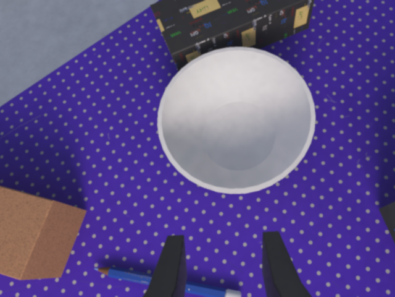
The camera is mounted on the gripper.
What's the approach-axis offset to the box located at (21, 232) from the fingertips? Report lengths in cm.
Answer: Roughly 10.9 centimetres.
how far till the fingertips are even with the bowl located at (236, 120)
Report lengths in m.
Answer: Roughly 0.191 metres.
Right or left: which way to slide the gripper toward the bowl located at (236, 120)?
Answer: Right.
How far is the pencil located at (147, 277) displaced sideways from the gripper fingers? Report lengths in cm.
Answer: 5.6 centimetres to the left.
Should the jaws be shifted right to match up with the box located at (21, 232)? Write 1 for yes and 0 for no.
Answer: 0
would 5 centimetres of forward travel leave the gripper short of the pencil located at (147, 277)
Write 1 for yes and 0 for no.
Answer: 1
